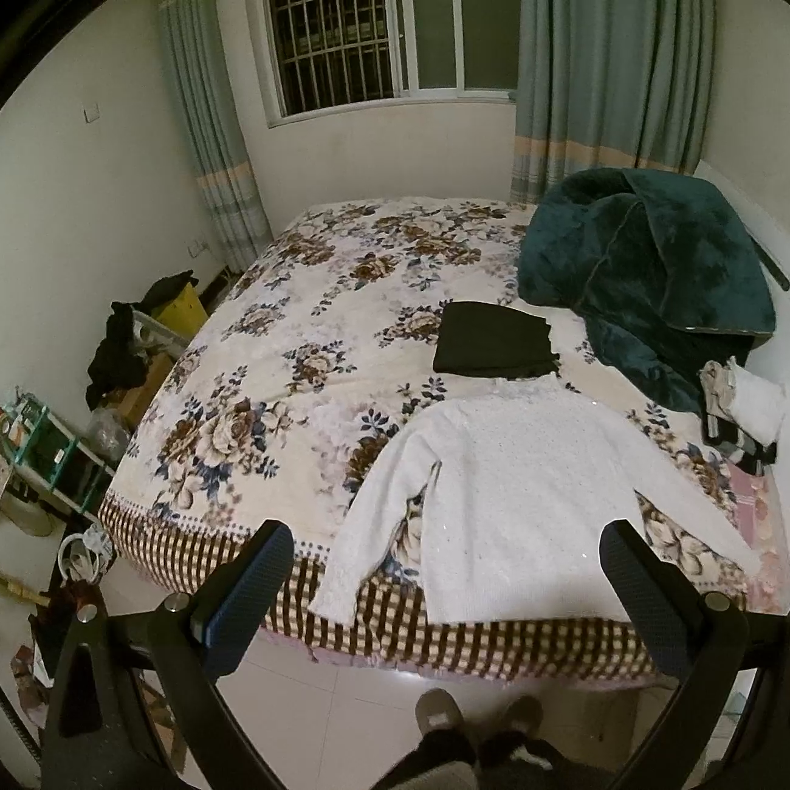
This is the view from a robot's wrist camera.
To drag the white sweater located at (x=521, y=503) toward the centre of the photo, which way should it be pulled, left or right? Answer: Left.
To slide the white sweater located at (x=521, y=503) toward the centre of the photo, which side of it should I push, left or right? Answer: Right.
